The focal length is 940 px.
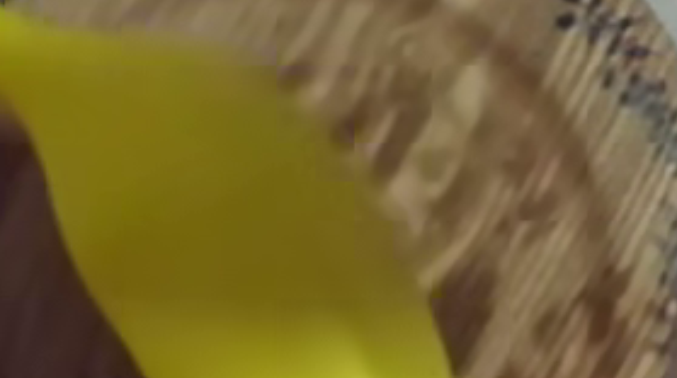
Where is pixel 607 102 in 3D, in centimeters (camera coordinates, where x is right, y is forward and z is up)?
(9.6, 32.4, 3.1)

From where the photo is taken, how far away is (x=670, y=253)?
0.33 meters

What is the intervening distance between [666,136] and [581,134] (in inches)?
1.27

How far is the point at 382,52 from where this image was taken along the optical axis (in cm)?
32.4

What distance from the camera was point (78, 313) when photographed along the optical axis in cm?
31.9

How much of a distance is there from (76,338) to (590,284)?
0.18 m

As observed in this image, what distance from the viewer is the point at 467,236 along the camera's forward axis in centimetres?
32.7

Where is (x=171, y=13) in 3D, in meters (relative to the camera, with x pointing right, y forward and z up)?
(-0.058, 0.319, 0.061)

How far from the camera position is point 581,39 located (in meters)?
0.32

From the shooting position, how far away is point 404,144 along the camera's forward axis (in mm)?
326

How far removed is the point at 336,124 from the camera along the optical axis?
1.064ft

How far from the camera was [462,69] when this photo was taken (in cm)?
32.4

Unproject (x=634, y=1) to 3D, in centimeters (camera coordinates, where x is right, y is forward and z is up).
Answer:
(10.6, 32.2, 6.8)

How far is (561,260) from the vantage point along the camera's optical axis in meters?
0.33
